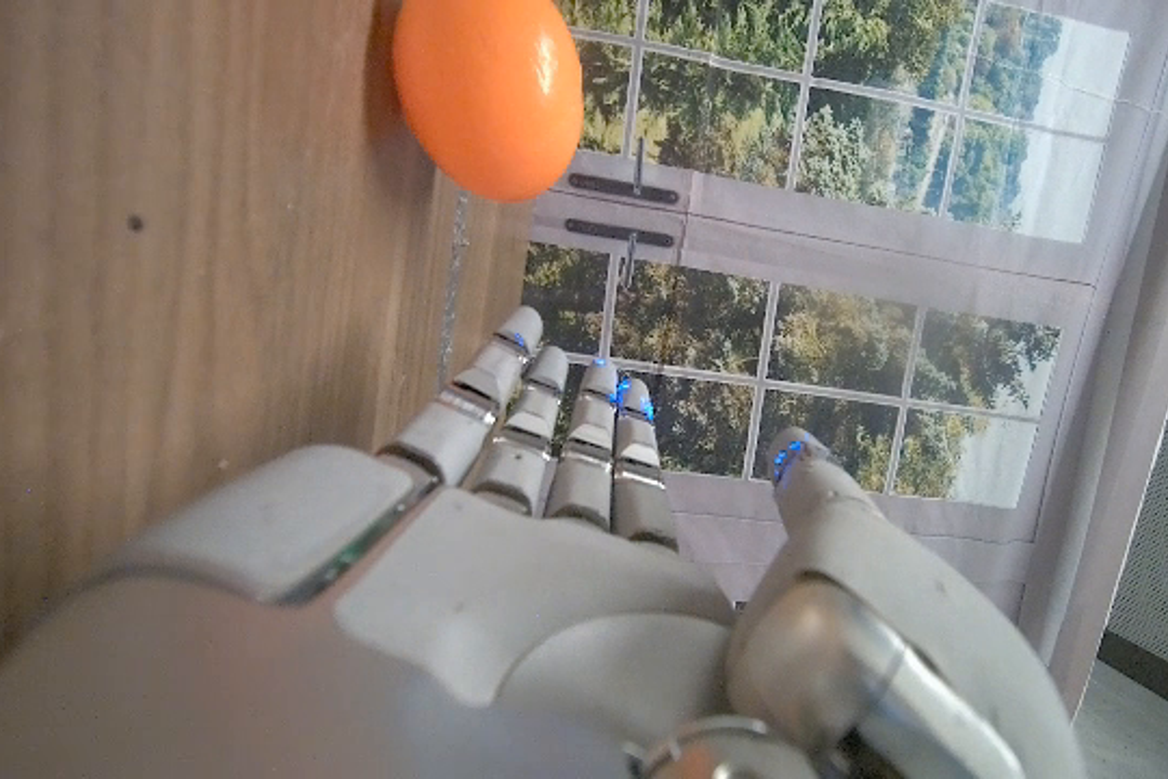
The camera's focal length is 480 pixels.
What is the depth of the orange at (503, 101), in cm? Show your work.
True size ≈ 7.0 cm
Edges: (401, 101), (582, 101)
Size in the image = 582 − 401 = 181 px
Depth = focal length × true size / size in the image = 480 × 7.0 / 181 = 18.6 cm
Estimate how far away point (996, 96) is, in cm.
60.0
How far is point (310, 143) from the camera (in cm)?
15.0
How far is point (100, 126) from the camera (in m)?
0.09
